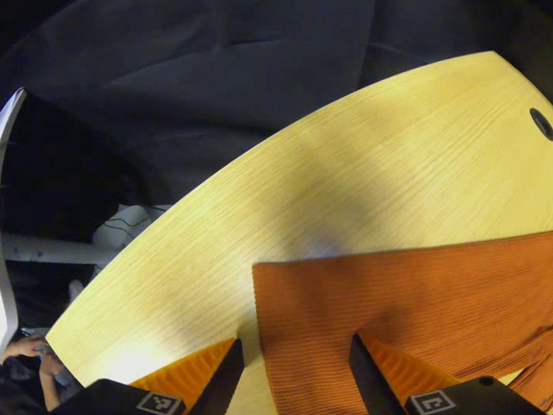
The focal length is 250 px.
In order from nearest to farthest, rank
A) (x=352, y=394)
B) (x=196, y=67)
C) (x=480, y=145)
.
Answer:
1. (x=352, y=394)
2. (x=480, y=145)
3. (x=196, y=67)

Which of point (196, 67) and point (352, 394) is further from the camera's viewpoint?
point (196, 67)

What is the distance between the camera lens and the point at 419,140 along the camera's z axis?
146 millimetres

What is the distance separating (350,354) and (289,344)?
0.04 meters

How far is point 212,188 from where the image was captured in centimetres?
14.3

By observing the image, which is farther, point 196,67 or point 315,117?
point 196,67

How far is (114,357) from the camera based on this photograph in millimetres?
119

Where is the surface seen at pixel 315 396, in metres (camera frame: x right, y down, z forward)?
(0.020, 0.127, 0.105)

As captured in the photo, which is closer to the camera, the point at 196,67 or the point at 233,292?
the point at 233,292

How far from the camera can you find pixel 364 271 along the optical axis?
4.99 inches

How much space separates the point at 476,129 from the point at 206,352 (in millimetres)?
262

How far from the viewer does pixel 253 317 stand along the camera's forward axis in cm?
12.5

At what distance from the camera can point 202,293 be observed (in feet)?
0.42

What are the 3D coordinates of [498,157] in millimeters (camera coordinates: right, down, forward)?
(180, -58, 142)

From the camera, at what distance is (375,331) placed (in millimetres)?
116

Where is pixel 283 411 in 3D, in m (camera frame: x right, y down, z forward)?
(0.000, 0.141, 0.103)

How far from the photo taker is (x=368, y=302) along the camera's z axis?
121 mm

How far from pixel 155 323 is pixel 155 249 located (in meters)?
0.05

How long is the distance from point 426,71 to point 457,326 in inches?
9.39

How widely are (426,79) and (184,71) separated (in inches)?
15.84

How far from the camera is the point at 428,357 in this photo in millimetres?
107

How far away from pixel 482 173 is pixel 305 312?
0.17m

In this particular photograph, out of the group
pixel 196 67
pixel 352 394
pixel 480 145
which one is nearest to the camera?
pixel 352 394
